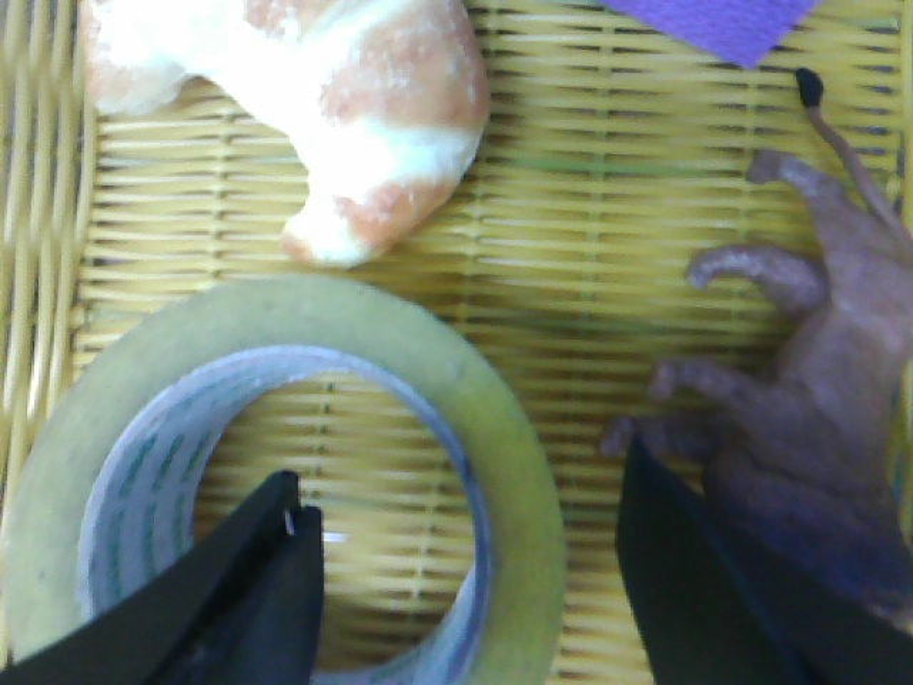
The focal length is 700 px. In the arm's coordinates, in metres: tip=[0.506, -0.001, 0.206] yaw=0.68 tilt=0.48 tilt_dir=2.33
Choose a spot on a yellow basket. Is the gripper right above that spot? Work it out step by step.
Yellow basket: pixel (622, 136)
Where the gripper would land: (474, 501)
Offset right in the image ≈ 0.042 m
Offset up in the image ≈ 0.092 m
Image right, in the arm's axes = (cos(yaw), sin(yaw)) = (cos(0.68), sin(0.68)) = (0.778, 0.629)
Image up, in the arm's axes = (-sin(yaw), cos(yaw)) = (-0.629, 0.778)
Move = offset right * image right + offset up * image up = 0.042 * (0.778, 0.629) + 0.092 * (-0.629, 0.778) = (-0.025, 0.098) m
Goal = tip + move = (0.506, -0.001) + (-0.025, 0.098) = (0.481, 0.097) m
Distance to move = sqrt((-0.025)^2 + 0.098^2) = 0.101 m
Lined up (within 0.02 m)? 0.101 >= 0.02, so no
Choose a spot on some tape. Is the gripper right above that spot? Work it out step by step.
Tape: pixel (103, 507)
Where the gripper would land: (474, 501)
Offset right in the image ≈ -0.075 m
Offset up in the image ≈ 0.001 m
Image right, in the arm's axes = (cos(yaw), sin(yaw)) = (cos(0.68), sin(0.68)) = (0.778, 0.629)
Image up, in the arm's axes = (-sin(yaw), cos(yaw)) = (-0.629, 0.778)
Move = offset right * image right + offset up * image up = -0.075 * (0.778, 0.629) + 0.001 * (-0.629, 0.778) = (-0.059, -0.046) m
Goal = tip + move = (0.506, -0.001) + (-0.059, -0.046) = (0.447, -0.047) m
Distance to move = sqrt((-0.059)^2 + (-0.046)^2) = 0.075 m
Lined up (within 0.02 m)? 0.075 >= 0.02, so no
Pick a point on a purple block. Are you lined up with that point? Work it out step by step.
Purple block: pixel (739, 29)
Where the gripper would land: (474, 501)
Offset right in the image ≈ 0.067 m
Offset up in the image ≈ 0.108 m
Image right, in the arm's axes = (cos(yaw), sin(yaw)) = (cos(0.68), sin(0.68)) = (0.778, 0.629)
Image up, in the arm's axes = (-sin(yaw), cos(yaw)) = (-0.629, 0.778)
Move = offset right * image right + offset up * image up = 0.067 * (0.778, 0.629) + 0.108 * (-0.629, 0.778) = (-0.016, 0.126) m
Goal = tip + move = (0.506, -0.001) + (-0.016, 0.126) = (0.490, 0.125) m
Distance to move = sqrt((-0.016)^2 + 0.126^2) = 0.127 m
Lined up (within 0.02 m)? 0.127 >= 0.02, so no
